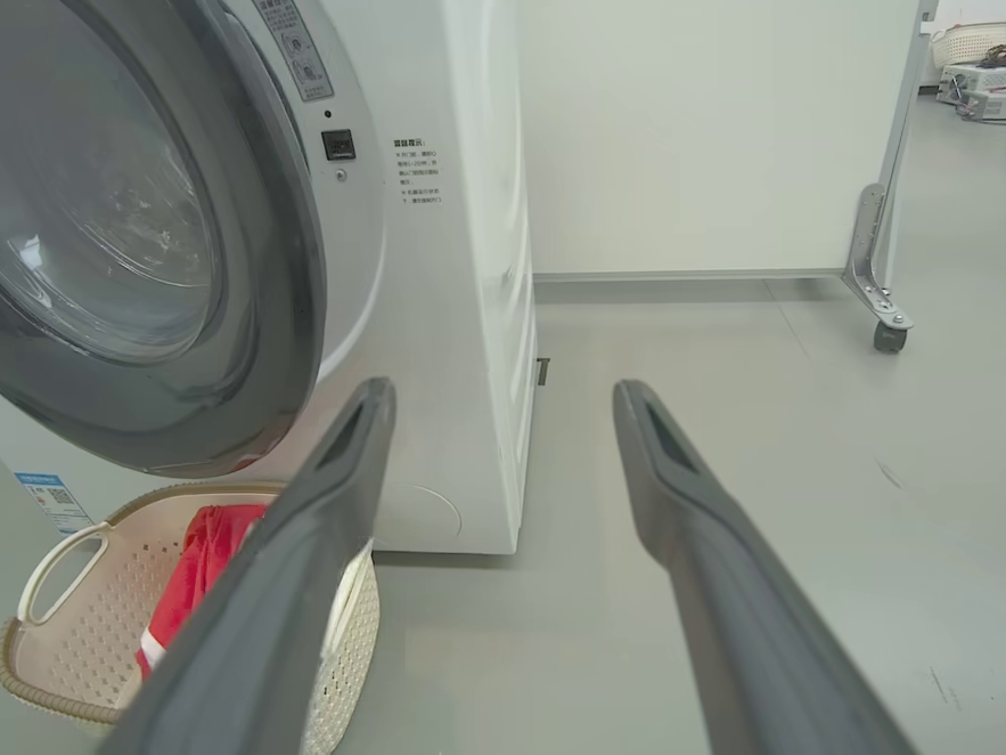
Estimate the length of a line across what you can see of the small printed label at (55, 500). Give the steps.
Physical size: about 8.8 cm
Edge pixels: (34, 473), (78, 528)
Apparent size = sqrt((78 - 34)^2 + (528 - 473)^2) = 70 px
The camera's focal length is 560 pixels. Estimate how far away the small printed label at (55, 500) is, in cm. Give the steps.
Distance = focal length * physical size / apparent size = 560 * 8.8 / 70 = 70.4 cm
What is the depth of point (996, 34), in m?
2.320
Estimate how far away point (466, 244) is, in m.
0.419
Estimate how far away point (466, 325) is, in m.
0.456
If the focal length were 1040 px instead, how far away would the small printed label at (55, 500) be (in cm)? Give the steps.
Distance = focal length * physical size / apparent size = 1040 * 8.8 / 70 = 130.7 cm
